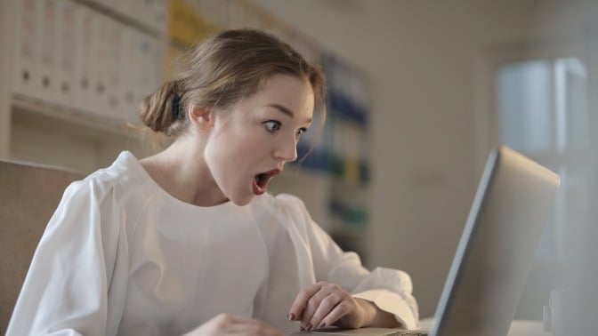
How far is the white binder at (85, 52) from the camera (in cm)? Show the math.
Edges: (84, 7), (83, 110)
Actual size ≈ 37.8 cm
Size in the image = √((84 - 83)² + (110 - 7)²) = 103 px
Focal length ≈ 720 px
Distance from the camera = focal length × actual size / size in the image = 720 × 37.8 / 103 = 264.2 cm
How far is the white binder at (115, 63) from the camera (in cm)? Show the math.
Edges: (114, 21), (114, 117)
Actual size ≈ 36.8 cm
Size in the image = 117 - 21 = 96 px
Distance from the camera = focal length × actual size / size in the image = 720 × 36.8 / 96 = 276.0 cm
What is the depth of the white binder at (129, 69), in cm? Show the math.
Edges: (128, 28), (131, 122)
Actual size ≈ 37.3 cm
Size in the image = √((131 - 128)² + (122 - 28)²) = 94 px
Distance from the camera = focal length × actual size / size in the image = 720 × 37.3 / 94 = 285.7 cm
